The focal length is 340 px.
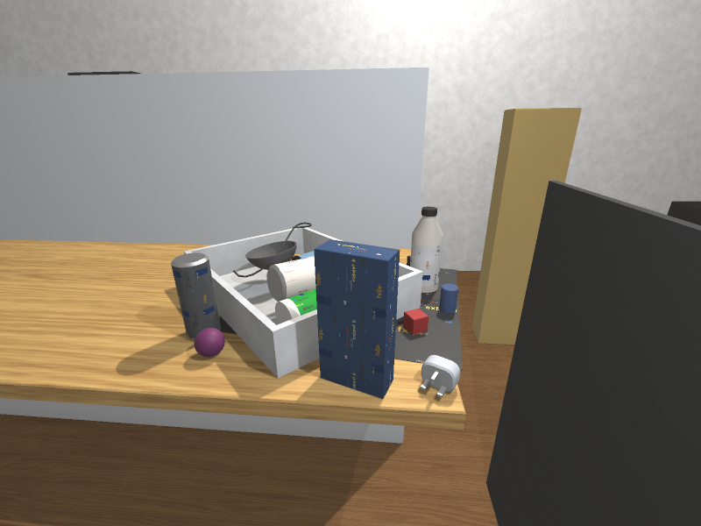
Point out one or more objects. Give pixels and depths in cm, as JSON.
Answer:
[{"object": "bottle", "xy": [428, 249], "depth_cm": 66.3}, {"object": "box", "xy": [357, 314], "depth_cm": 39.9}, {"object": "charger", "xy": [440, 374], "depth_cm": 43.1}, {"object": "bowl", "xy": [272, 251], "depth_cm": 75.2}]

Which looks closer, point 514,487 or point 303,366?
point 303,366

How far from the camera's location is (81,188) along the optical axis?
114.3cm

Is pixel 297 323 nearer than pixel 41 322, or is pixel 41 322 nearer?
pixel 297 323

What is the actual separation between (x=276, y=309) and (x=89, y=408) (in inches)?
61.23

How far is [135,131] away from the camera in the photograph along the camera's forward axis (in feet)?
3.462

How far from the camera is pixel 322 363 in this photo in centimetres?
45.2

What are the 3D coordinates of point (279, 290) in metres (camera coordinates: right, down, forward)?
(-0.120, 0.046, 0.567)

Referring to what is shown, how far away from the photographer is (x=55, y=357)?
0.511 m

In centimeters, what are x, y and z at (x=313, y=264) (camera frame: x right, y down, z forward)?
(-6.5, 0.2, 59.5)

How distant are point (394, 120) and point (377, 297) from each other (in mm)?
754

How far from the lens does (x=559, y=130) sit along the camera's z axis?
1.620 meters

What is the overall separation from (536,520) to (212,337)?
0.961 metres

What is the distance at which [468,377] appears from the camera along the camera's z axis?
5.956 ft

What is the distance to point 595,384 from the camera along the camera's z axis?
655 millimetres

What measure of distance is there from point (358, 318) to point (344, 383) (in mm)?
106

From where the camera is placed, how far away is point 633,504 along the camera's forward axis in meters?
0.552

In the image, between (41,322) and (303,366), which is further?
(41,322)
